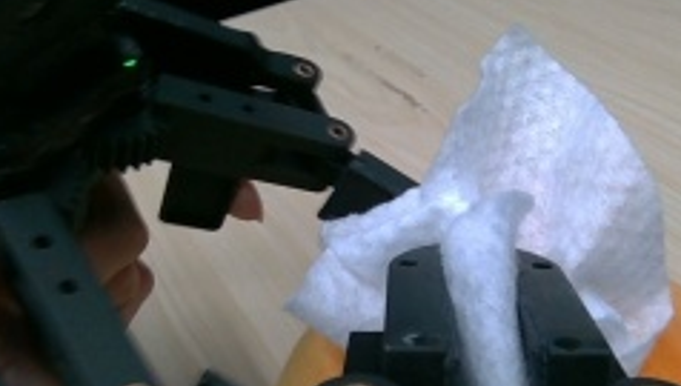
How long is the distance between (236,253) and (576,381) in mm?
242

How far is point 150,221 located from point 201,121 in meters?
0.185

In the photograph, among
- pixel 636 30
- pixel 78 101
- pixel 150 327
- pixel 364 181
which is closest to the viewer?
pixel 78 101

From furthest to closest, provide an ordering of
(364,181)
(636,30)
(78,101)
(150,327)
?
(636,30) > (150,327) > (364,181) > (78,101)

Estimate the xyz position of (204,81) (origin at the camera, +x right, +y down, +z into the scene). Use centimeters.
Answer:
(-3.5, -2.9, 17.3)

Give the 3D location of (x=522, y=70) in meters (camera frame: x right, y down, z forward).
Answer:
(0.037, -0.025, 0.126)

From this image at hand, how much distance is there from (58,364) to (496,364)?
78 mm

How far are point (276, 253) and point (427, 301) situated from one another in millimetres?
217

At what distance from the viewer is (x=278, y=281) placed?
28.1cm

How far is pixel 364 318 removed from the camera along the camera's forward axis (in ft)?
0.378

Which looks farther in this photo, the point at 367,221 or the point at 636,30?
the point at 636,30

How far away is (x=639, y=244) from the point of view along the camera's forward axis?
119 millimetres

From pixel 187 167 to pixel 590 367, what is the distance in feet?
0.419

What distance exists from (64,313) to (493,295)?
76 millimetres

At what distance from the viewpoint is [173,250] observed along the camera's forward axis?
1.003 feet

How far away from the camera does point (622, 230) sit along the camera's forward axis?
0.117m

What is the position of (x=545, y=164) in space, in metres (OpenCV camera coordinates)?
(0.042, -0.006, 0.125)

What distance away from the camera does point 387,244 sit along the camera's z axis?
0.402ft

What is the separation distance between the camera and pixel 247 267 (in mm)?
290

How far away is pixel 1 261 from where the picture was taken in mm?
122

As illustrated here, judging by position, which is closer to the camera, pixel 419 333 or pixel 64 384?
pixel 419 333

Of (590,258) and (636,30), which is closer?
(590,258)

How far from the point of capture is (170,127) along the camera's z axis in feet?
0.506
